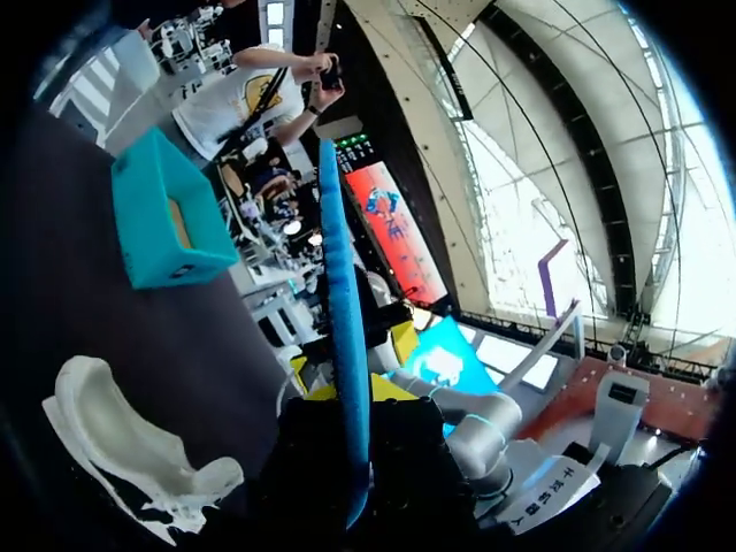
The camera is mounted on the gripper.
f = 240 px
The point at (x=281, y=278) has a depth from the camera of 391 cm.
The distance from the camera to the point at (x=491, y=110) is 389 cm.
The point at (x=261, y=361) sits 79 cm from the camera.
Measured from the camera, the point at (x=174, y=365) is 33 cm away.
